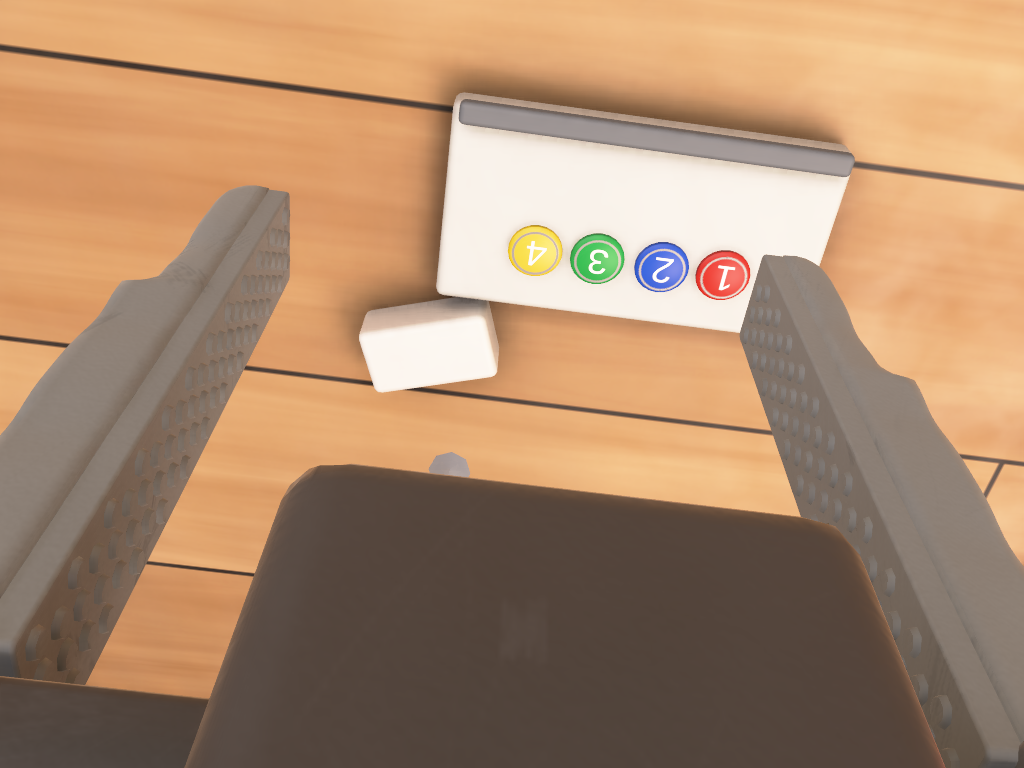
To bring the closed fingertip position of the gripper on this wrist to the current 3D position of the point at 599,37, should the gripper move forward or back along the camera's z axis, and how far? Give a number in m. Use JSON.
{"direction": "forward", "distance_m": 0.154}

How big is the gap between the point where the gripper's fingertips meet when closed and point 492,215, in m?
0.180

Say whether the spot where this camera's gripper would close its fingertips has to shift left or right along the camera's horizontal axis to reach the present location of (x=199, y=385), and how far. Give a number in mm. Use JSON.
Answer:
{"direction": "left", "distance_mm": 41}

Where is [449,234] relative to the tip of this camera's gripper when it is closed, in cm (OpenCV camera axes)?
(-2.5, -3.4, 18.0)

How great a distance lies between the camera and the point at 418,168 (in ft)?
1.144

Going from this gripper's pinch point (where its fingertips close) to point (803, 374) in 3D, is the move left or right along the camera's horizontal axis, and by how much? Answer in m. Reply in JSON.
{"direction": "right", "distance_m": 0.040}

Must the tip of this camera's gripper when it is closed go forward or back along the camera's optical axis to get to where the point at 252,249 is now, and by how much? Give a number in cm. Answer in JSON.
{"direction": "back", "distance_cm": 2.6}

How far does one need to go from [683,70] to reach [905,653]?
0.267m

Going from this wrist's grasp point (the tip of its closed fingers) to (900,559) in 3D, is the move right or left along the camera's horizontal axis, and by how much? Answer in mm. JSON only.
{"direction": "right", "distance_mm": 39}

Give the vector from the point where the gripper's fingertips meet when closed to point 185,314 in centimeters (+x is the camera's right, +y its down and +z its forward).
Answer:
(-4.4, 1.2, -4.5)

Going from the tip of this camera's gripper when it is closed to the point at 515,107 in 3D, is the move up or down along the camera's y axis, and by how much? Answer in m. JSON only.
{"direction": "up", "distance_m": 0.072}

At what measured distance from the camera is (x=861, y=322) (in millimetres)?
378

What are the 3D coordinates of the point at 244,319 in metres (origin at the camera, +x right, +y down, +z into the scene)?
(-0.039, -0.009, 0.140)

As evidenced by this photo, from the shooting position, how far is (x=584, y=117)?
0.319 m

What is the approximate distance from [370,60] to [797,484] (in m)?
0.249

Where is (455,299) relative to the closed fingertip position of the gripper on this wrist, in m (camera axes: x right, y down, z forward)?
(-0.024, -0.012, 0.206)

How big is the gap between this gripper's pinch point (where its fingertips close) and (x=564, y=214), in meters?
0.180

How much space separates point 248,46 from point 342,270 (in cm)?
8.8

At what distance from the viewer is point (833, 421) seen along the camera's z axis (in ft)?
0.406

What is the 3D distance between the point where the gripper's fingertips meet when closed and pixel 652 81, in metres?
0.188
